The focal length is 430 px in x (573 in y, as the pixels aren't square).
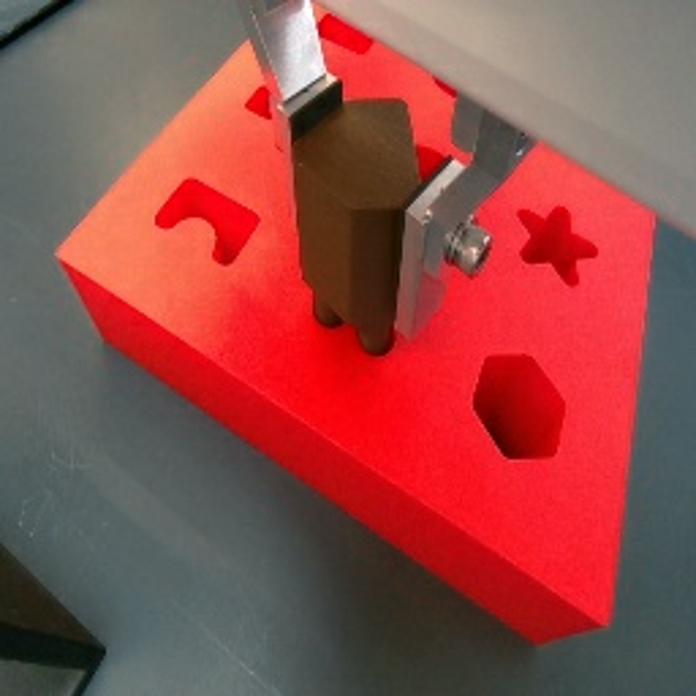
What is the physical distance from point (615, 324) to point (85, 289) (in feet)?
0.736

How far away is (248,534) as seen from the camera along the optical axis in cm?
18.0

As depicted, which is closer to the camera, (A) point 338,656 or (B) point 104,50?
(A) point 338,656

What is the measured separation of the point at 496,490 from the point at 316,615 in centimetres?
8.0

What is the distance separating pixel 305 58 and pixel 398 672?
0.165m

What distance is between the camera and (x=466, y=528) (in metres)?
0.137

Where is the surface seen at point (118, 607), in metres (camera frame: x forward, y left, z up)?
(0.166, 0.088, -0.077)

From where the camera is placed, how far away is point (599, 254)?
19.0 cm

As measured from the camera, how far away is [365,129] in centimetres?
12.8

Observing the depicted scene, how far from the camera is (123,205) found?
186 mm

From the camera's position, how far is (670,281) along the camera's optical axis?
0.830 ft

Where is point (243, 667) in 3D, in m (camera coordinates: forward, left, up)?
(0.160, 0.037, -0.091)

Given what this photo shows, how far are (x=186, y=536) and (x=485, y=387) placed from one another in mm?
135

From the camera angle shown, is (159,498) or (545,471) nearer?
(545,471)

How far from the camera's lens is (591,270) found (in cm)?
18.5

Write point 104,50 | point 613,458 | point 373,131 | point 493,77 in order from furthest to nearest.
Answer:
point 104,50
point 613,458
point 373,131
point 493,77

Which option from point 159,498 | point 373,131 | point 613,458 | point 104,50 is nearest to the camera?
point 373,131

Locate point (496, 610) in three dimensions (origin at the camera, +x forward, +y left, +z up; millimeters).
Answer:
(165, -61, -77)

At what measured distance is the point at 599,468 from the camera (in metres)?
0.148

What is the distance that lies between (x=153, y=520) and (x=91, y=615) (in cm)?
3.3

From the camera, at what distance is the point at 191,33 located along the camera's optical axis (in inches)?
12.82

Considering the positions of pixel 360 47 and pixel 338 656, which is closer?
pixel 338 656

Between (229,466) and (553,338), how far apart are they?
0.143 metres
